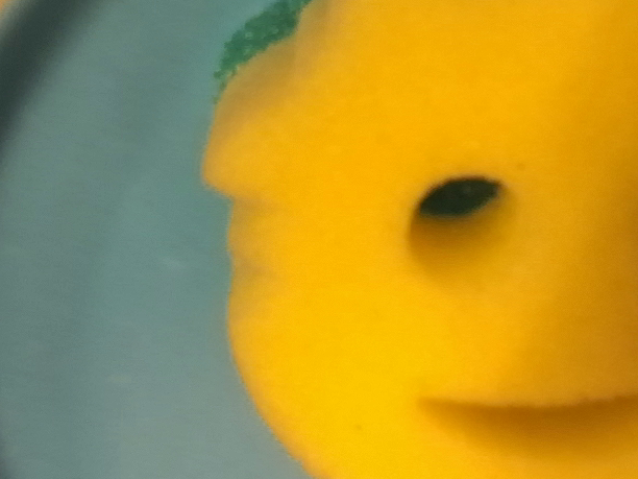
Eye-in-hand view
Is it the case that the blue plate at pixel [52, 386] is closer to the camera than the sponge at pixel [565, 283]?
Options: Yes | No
No

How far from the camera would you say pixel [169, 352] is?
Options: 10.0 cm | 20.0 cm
20.0 cm

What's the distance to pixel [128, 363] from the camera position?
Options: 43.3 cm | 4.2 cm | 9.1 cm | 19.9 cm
19.9 cm

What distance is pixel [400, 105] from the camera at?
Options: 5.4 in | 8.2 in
5.4 in

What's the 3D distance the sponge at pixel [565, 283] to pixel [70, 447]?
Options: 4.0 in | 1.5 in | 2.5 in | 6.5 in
4.0 in

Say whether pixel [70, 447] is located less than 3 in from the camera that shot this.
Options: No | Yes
No

